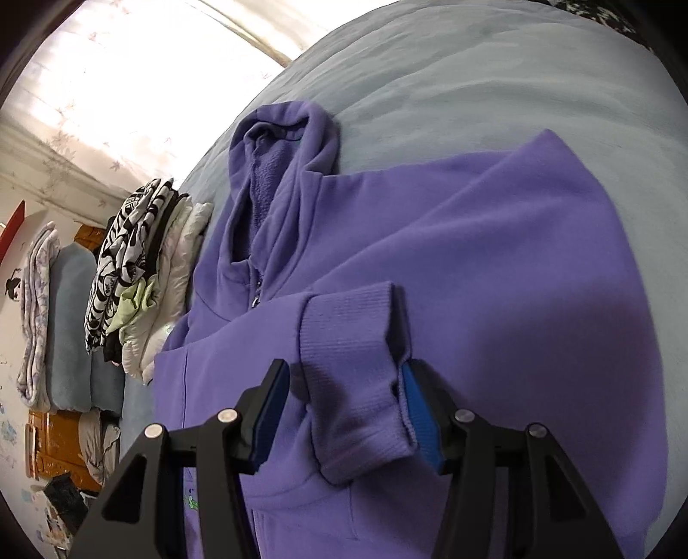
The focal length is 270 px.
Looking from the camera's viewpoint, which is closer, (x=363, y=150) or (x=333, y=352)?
(x=333, y=352)

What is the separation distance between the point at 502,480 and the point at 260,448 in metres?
0.095

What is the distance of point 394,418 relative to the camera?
10.9cm

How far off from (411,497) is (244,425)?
84 mm

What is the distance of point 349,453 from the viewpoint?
0.109m

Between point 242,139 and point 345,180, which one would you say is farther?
point 242,139

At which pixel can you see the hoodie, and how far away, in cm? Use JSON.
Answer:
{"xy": [515, 280], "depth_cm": 9.8}

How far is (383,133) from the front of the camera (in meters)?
0.206

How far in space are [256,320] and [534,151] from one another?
0.204 m

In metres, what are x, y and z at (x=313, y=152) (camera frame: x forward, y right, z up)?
(0.221, -0.030, 0.135)

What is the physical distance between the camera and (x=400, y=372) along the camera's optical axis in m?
0.115

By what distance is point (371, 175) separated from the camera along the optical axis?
7.30 inches

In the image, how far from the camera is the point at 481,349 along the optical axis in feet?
0.328

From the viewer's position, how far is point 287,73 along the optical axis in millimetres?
619

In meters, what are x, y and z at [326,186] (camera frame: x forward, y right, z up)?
(0.191, -0.014, 0.084)

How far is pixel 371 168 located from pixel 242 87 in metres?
1.046

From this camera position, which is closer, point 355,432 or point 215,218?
point 355,432

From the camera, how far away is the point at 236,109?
0.854m
